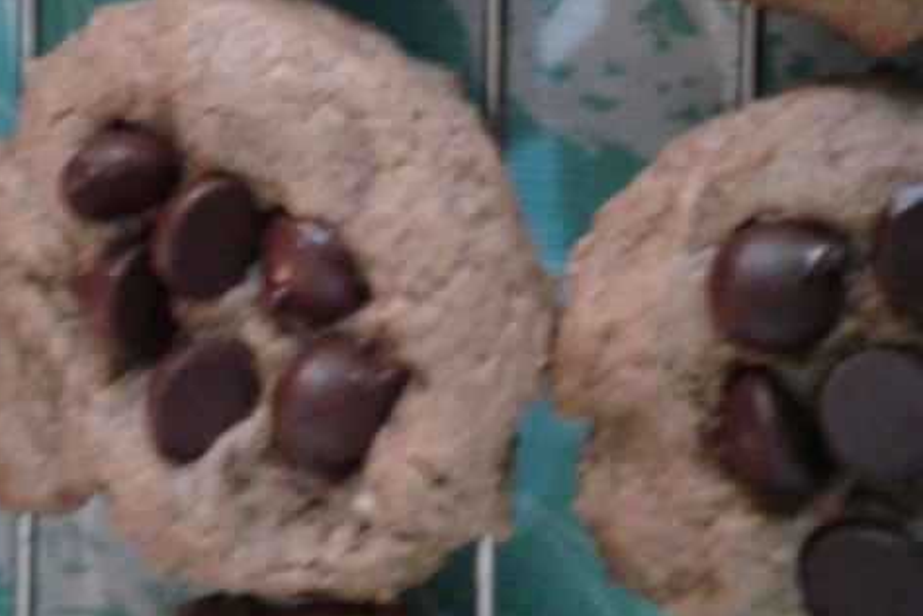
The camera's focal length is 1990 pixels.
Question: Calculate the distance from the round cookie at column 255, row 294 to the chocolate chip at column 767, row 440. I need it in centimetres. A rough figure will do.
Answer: The distance is about 4 cm.

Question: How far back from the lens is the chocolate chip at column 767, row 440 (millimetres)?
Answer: The depth is 149 mm.

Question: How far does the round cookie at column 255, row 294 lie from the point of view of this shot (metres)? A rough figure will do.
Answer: 0.16 m or so.

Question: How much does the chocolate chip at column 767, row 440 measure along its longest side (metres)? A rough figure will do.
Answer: I'd put the chocolate chip at column 767, row 440 at 0.01 m.

